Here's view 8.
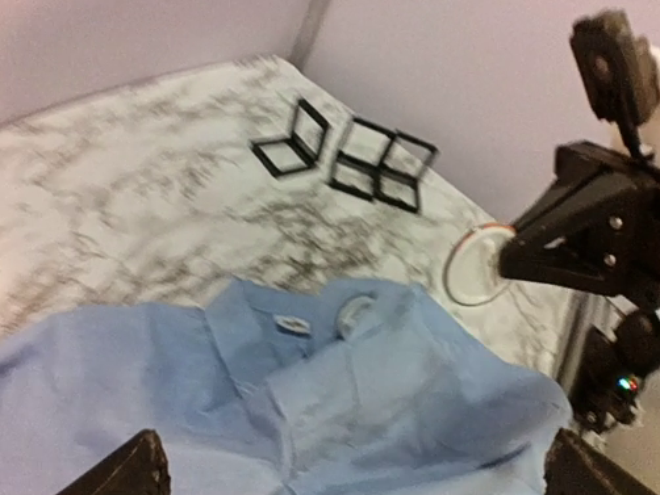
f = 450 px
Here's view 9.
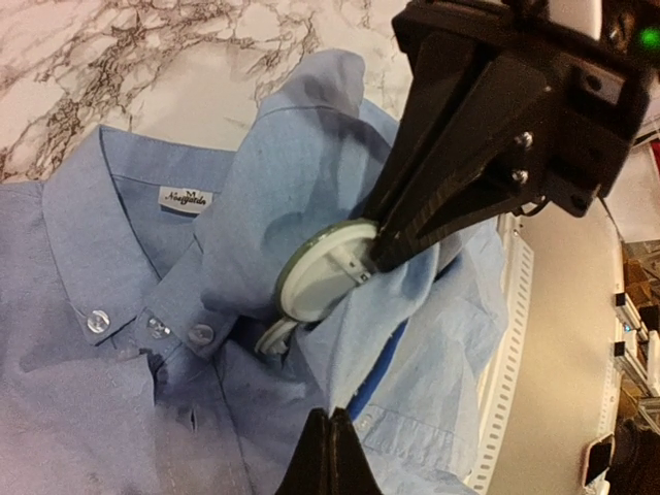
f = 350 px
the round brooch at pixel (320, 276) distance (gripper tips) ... 1.7 inches
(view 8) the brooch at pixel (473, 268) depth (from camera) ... 7.7 inches
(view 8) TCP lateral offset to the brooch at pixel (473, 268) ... right by 2.1 inches
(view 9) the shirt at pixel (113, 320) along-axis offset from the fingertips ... 2.3 inches
